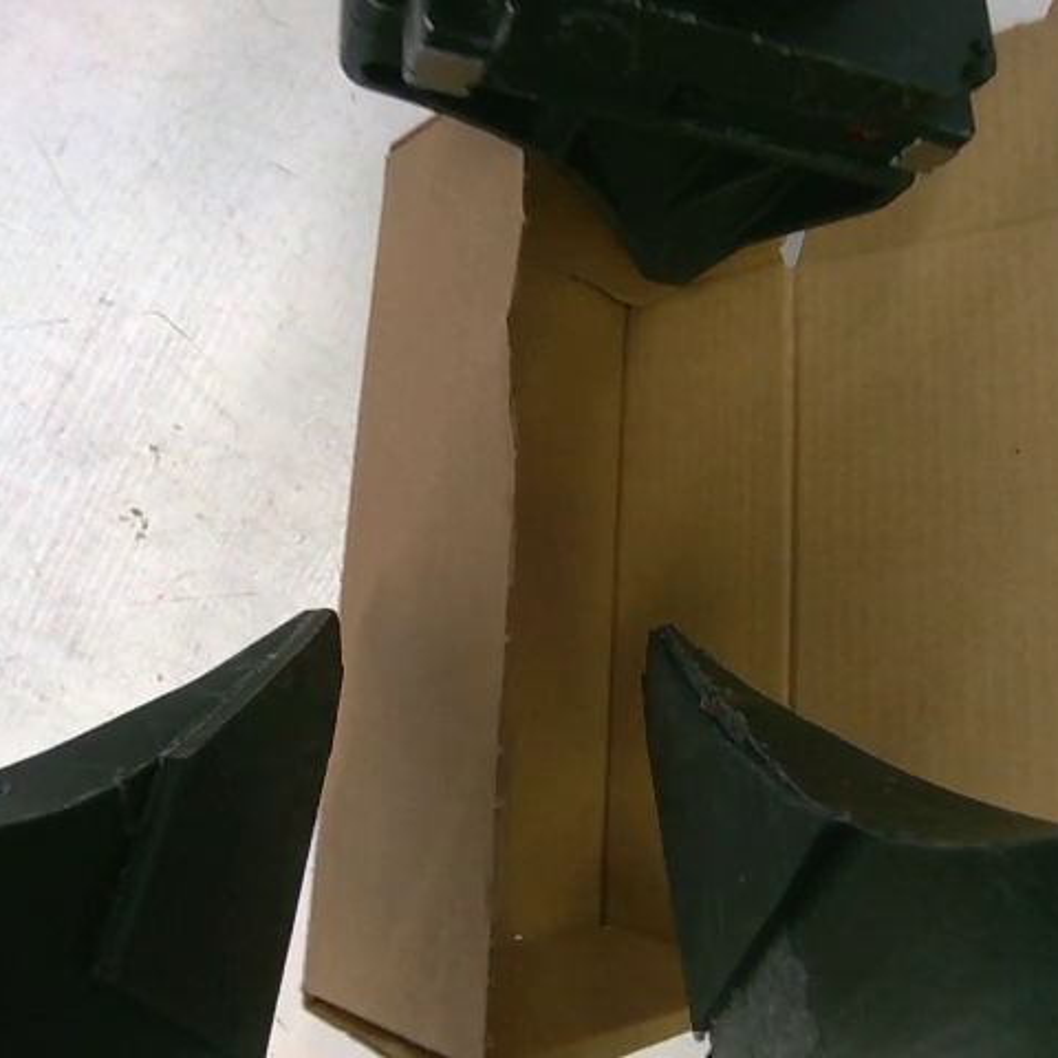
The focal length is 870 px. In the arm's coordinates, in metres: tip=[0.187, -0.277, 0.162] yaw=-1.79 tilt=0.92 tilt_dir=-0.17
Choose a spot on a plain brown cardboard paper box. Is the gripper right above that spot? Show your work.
Plain brown cardboard paper box: at (911, 468)
Where the gripper would land: (488, 638)
Error right in the picture ≈ 0.093 m
Error up in the picture ≈ 0.036 m
Picture right, in the arm's axes = (cos(yaw), sin(yaw)) = (cos(-1.79), sin(-1.79)) = (-0.217, -0.976)
Picture up, in the arm's axes = (-sin(yaw), cos(yaw)) = (0.976, -0.217)
Move = error right · picture right + error up · picture up = 0.093 · (-0.217, -0.976) + 0.036 · (0.976, -0.217) = (0.015, -0.099) m
Target = tip + move = (0.187, -0.277) + (0.015, -0.099) = (0.202, -0.376) m
Distance to move = √(0.015² + (-0.099)²) = 0.100 m
Lined up (within 0.02 m)? 0.100 ≥ 0.02, so no
